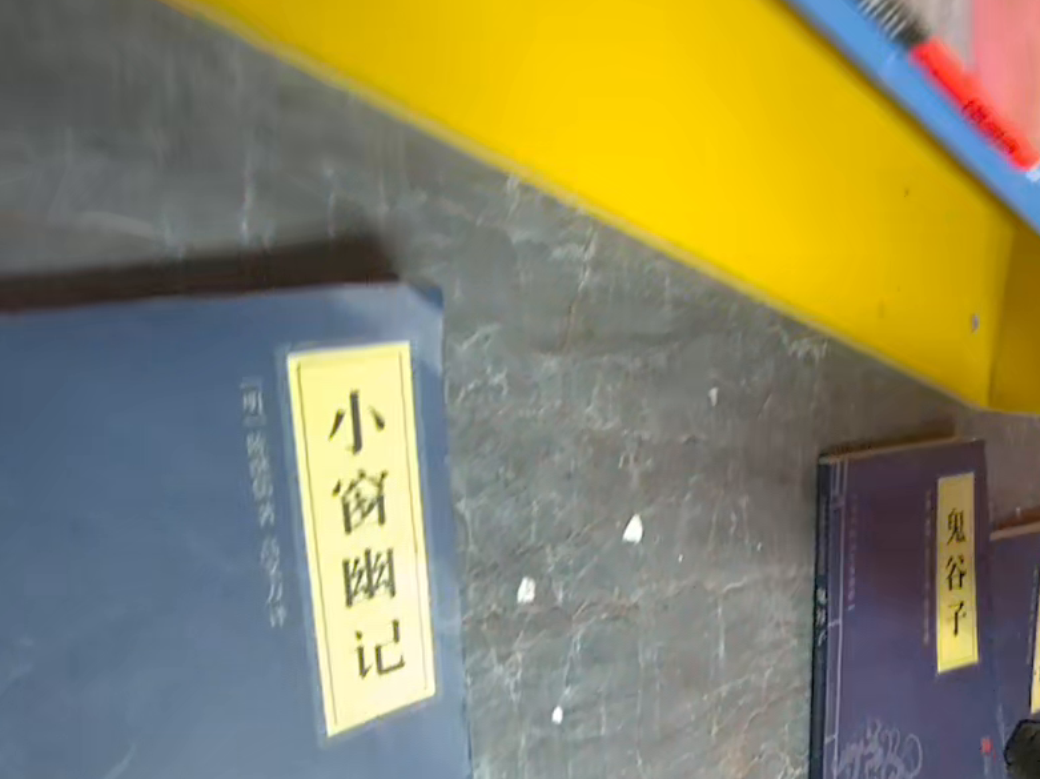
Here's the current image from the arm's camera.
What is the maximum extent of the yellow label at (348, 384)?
Physically, the yellow label at (348, 384) is about 92 millimetres in length.
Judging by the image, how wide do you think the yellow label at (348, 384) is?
The width of the yellow label at (348, 384) is 29 millimetres.
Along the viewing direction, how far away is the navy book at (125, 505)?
The range from the camera to the navy book at (125, 505) is 196 millimetres.
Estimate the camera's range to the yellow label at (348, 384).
Measured from the camera, the yellow label at (348, 384) is 225 millimetres away.
